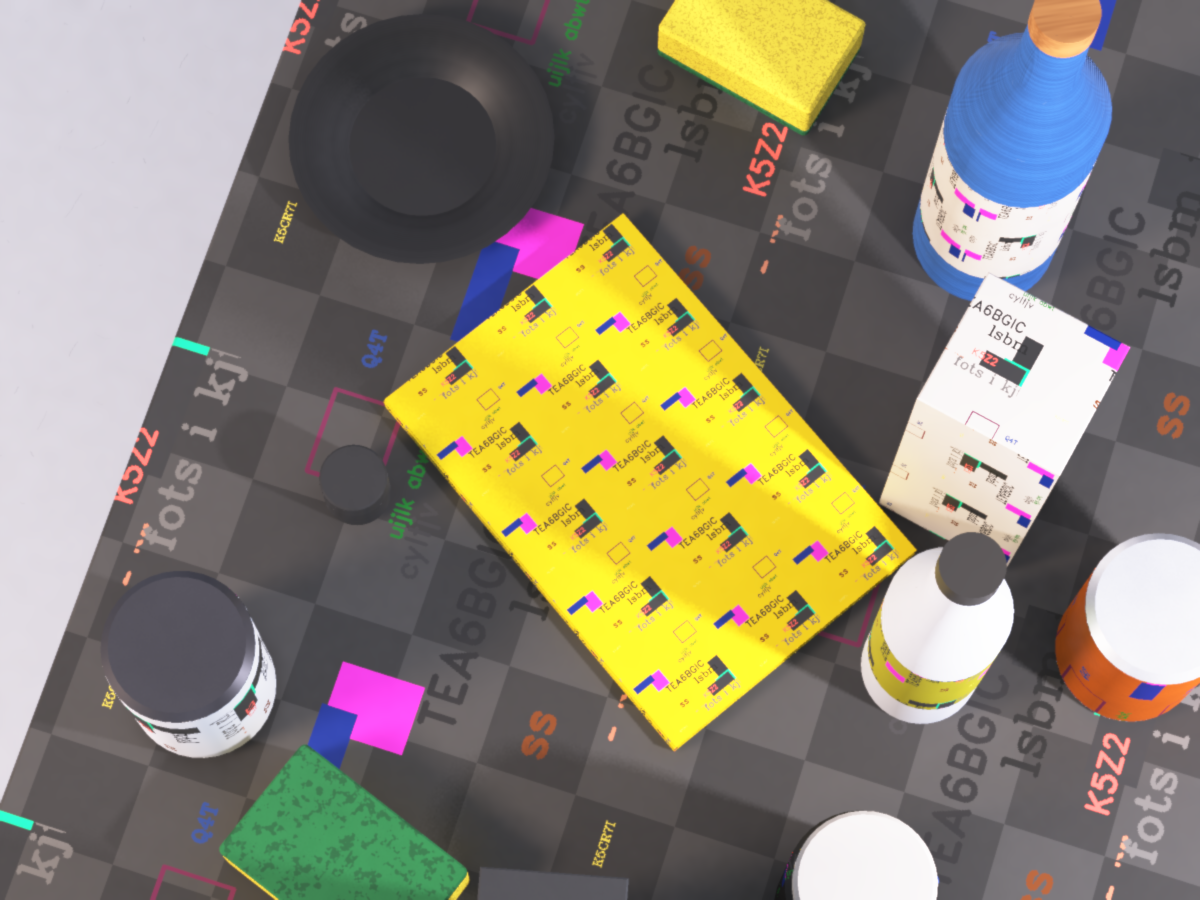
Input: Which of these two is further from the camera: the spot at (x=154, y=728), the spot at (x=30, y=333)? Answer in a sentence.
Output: Of the spot at (x=154, y=728) and the spot at (x=30, y=333), the one farther from the camera is the spot at (x=30, y=333).
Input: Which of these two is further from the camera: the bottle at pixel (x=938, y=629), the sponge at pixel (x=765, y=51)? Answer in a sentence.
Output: Of the bottle at pixel (x=938, y=629) and the sponge at pixel (x=765, y=51), the one farther from the camera is the sponge.
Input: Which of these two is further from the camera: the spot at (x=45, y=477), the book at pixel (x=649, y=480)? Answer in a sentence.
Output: Of the spot at (x=45, y=477) and the book at pixel (x=649, y=480), the one farther from the camera is the spot at (x=45, y=477).
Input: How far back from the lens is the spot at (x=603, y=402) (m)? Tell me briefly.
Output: The depth of the spot at (x=603, y=402) is 1.63 meters.
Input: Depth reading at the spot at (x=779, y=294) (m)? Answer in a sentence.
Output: The camera is separated from the spot at (x=779, y=294) by 1.66 meters.
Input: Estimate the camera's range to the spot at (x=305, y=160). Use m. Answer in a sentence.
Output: The distance between the lens and the spot at (x=305, y=160) is 1.66 meters.
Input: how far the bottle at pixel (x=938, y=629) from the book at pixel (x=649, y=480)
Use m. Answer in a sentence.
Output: The estimated distance from the book at pixel (x=649, y=480) to the bottle at pixel (x=938, y=629) is 0.23 meters.
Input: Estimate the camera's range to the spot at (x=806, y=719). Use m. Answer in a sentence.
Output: The z-distance from the camera to the spot at (x=806, y=719) is 1.60 meters.
